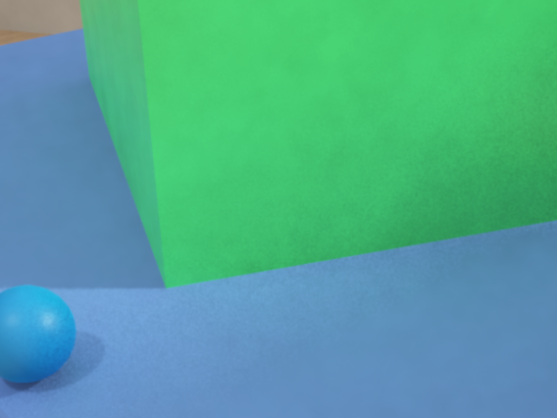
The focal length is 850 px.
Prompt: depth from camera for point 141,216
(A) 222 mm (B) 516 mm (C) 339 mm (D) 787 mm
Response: B

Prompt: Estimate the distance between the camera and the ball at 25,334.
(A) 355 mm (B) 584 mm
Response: A

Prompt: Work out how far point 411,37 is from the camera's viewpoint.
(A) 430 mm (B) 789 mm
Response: A

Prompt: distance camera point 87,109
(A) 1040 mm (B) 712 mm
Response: B

